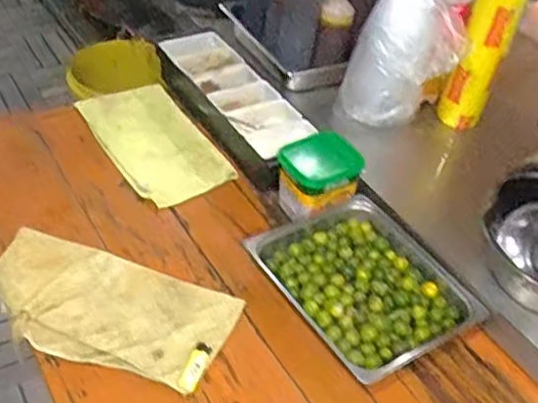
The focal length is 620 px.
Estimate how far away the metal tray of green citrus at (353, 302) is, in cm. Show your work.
Opposite edges: (245, 242), (487, 314)
Physical span ≈ 42.0 cm
Span in the image = sqrt((487 - 245)^2 + (314 - 242)^2) = 252 px
Depth = focal length * physical span / span in the image = 620 * 42.0 / 252 = 103.3 cm
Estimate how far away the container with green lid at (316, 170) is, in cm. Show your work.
Opposite edges: (319, 131), (318, 212)
Physical span ≈ 14.5 cm
Span in the image = sqrt((319 - 318)^2 + (212 - 131)^2) = 81 px
Depth = focal length * physical span / span in the image = 620 * 14.5 / 81 = 111.0 cm
